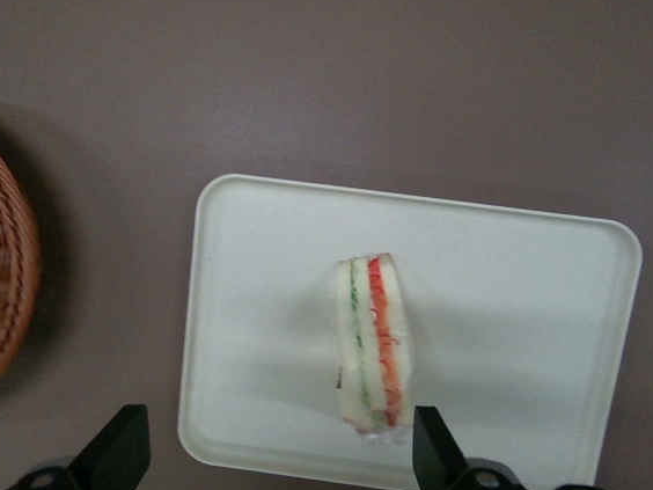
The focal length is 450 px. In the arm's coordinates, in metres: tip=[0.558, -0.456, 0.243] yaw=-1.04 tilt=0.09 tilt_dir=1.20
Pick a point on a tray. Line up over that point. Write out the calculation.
Tray: at (257, 273)
Spot straight below the gripper: (317, 301)
Error right in the image ≈ -0.053 m
Error up in the image ≈ 0.024 m
Image right, in the arm's axes = (cos(yaw), sin(yaw)) = (cos(-1.04), sin(-1.04)) = (0.506, -0.862)
Image up, in the arm's axes = (-sin(yaw), cos(yaw)) = (0.862, 0.506)
Move = error right × image right + error up × image up = -0.053 × (0.506, -0.862) + 0.024 × (0.862, 0.506) = (-0.006, 0.058) m
Goal = tip + move = (0.558, -0.456) + (-0.006, 0.058) = (0.552, -0.398) m
Length of the move = √((-0.006)² + 0.058²) = 0.058 m
Lined up before the move (within 0.02 m)? 0.058 ≥ 0.02, so no
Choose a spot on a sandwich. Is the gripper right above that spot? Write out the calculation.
Sandwich: at (375, 341)
Spot straight below the gripper: (317, 301)
Error right in the image ≈ 0.046 m
Error up in the image ≈ -0.020 m
Image right, in the arm's axes = (cos(yaw), sin(yaw)) = (cos(-1.04), sin(-1.04)) = (0.506, -0.862)
Image up, in the arm's axes = (-sin(yaw), cos(yaw)) = (0.862, 0.506)
Move = error right × image right + error up × image up = 0.046 × (0.506, -0.862) + (-0.020) × (0.862, 0.506) = (0.006, -0.050) m
Goal = tip + move = (0.558, -0.456) + (0.006, -0.050) = (0.564, -0.506) m
Length of the move = √(0.006² + (-0.050)²) = 0.050 m
Lined up (within 0.02 m)? 0.050 ≥ 0.02, so no
